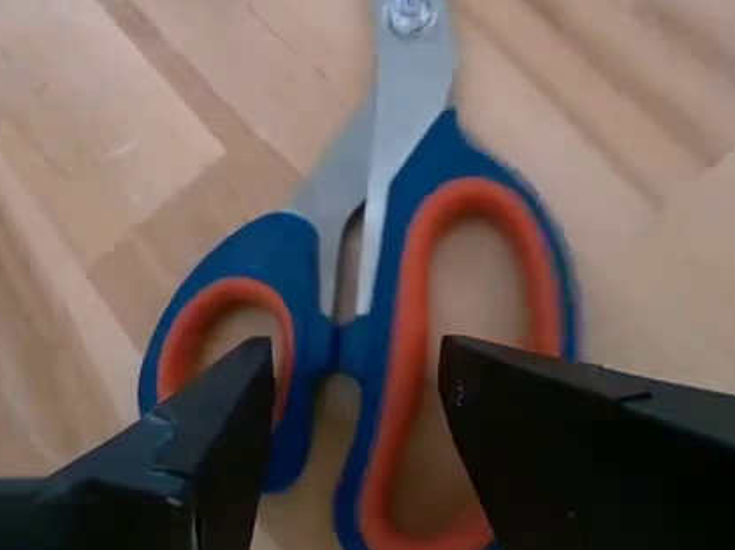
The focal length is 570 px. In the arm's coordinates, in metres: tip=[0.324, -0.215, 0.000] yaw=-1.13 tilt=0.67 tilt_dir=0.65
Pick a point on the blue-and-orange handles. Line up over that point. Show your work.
Blue-and-orange handles: at (363, 355)
Going straight down, the gripper lands at: (368, 362)
Gap right in the image ≈ 0.000 m
Gap up in the image ≈ 0.000 m
Image right, in the arm's axes = (cos(yaw), sin(yaw)) = (cos(-1.13), sin(-1.13)) = (0.427, -0.904)
Image up, in the arm's axes = (-sin(yaw), cos(yaw)) = (0.904, 0.427)
Move = gap right × image right + gap up × image up = 0.000 × (0.427, -0.904) + 0.000 × (0.904, 0.427) = (0.000, 0.000) m
Goal = tip + move = (0.324, -0.215) + (0.000, 0.000) = (0.324, -0.215) m
Distance to move = √(0.000² + 0.000²) = 0.000 m
Lined up before the move (within 0.02 m)? 0.000 < 0.02, so yes
